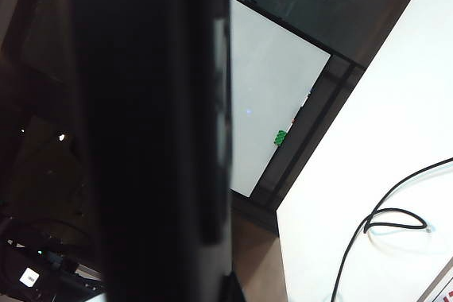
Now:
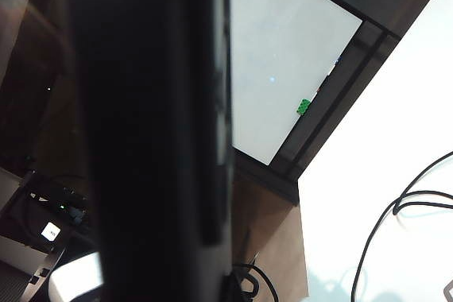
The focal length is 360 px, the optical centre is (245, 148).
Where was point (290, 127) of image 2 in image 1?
[268, 158]
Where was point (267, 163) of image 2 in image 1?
[248, 195]
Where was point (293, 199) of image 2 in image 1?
[274, 230]
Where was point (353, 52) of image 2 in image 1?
[324, 84]
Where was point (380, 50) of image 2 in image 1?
[348, 81]
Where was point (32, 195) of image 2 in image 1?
[10, 241]
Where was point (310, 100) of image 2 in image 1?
[286, 131]
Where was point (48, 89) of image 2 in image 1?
[22, 131]
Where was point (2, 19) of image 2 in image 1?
out of view
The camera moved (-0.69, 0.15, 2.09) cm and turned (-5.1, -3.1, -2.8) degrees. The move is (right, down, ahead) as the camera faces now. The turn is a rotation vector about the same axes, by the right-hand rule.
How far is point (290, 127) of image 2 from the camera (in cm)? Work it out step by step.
In image 1: (268, 158)
Lens distortion: small
Without the rotation = (268, 158) rotated by (5.1, 3.1, 2.8) degrees = (288, 127)
Parallax in x = 288 - 290 = -2 px, too small to triangulate
Depth by eye ≈ 243.1 cm
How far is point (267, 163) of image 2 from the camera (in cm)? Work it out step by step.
In image 1: (248, 195)
Lens distortion: small
Without the rotation = (248, 195) rotated by (5.1, 3.1, 2.8) degrees = (266, 163)
Parallax in x = 266 - 267 = -1 px, too small to triangulate
Depth by eye ≈ 247.2 cm
